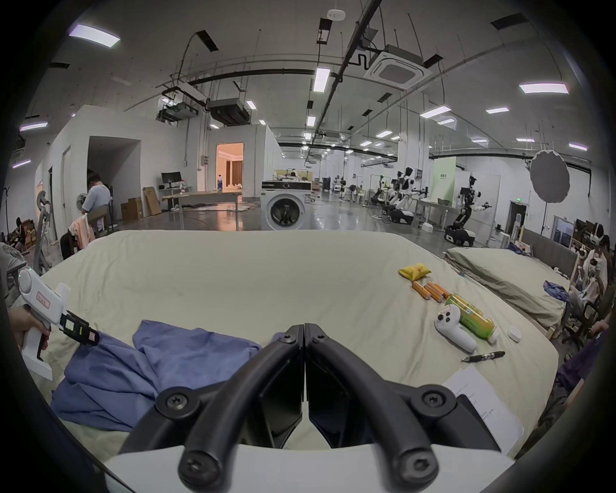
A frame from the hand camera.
I want to know how far the spot at (x=260, y=89) is from the camera. In feet, please.
18.6
Which is nearer to the camera, would you say: the spot at (x=201, y=104) or the spot at (x=441, y=350)?
spot at (x=441, y=350)
How far from the camera would you say the spot at (x=375, y=227) is (feet)?
12.5
Give the depth of the spot at (x=335, y=296) relative to the camera. In feet, please.
1.5
What's the distance to the spot at (x=268, y=137) from the camera position (feet)?
20.1
What's the distance to the spot at (x=349, y=244) from the camera position (feet)?
2.7
The spot at (x=335, y=296) to the spot at (x=201, y=104), how far (feet)?
22.6
